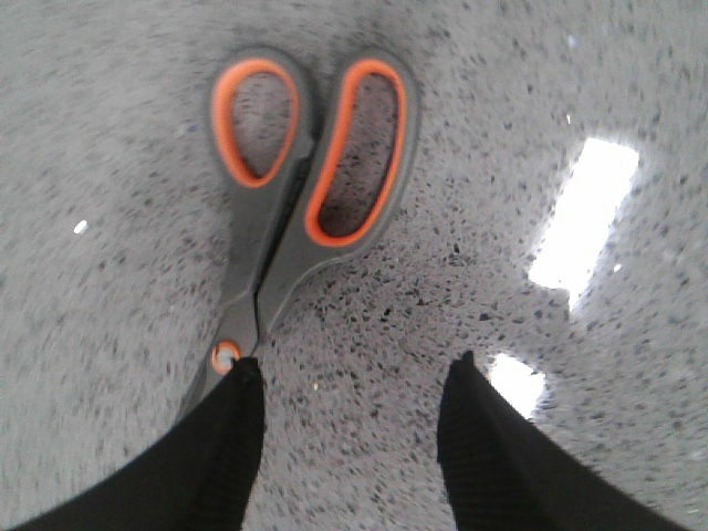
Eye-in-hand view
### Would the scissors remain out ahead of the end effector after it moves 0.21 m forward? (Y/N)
N

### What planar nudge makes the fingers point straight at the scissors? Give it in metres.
0.026 to the left / 0.001 up

